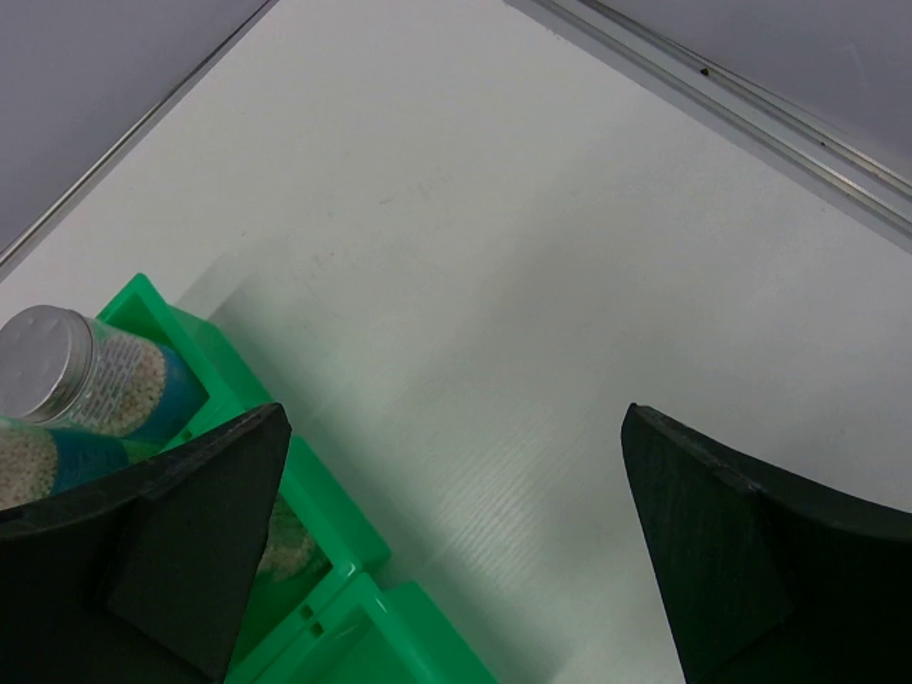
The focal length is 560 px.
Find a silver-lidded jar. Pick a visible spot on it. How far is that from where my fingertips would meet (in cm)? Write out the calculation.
Where the fingertips would meet: at (451, 418), depth ≈ 14.9 cm
Silver-lidded jar: at (74, 374), depth ≈ 26.2 cm
Forward = object depth - fingertip depth = 26.2 - 14.9 = 11.3 cm
Right of the fingertips ≈ -17.8 cm
Down from the fingertips ≈ -0.5 cm
Straight-line distance = √(forward² + right² + down²) = √(11.3² + (-17.8)² + (-0.5)²) = 21.1 cm
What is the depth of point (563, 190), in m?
0.379
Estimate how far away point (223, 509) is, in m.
0.111
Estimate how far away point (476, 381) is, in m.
0.359
